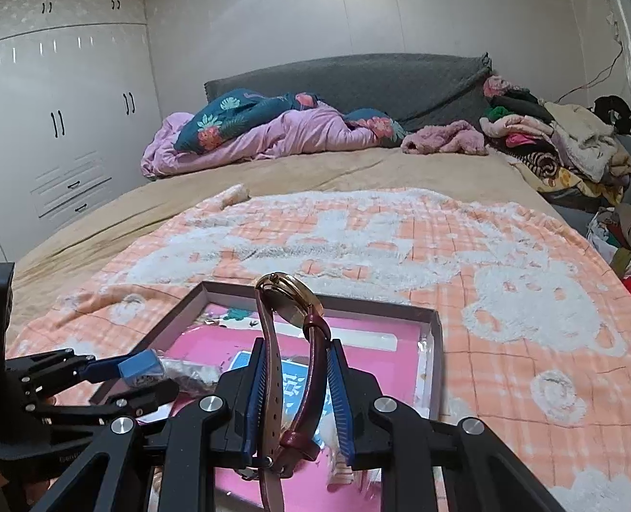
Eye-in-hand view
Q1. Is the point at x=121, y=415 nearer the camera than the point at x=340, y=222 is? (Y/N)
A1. Y

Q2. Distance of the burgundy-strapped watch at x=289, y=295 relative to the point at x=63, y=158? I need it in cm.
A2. 250.9 cm

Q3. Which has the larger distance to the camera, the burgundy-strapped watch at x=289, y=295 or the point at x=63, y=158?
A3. the point at x=63, y=158

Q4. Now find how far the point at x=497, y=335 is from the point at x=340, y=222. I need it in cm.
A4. 39.4 cm

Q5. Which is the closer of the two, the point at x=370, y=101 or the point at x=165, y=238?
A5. the point at x=165, y=238

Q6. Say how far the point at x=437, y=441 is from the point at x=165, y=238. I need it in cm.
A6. 70.7 cm

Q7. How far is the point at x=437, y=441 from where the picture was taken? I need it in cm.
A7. 6.0 cm

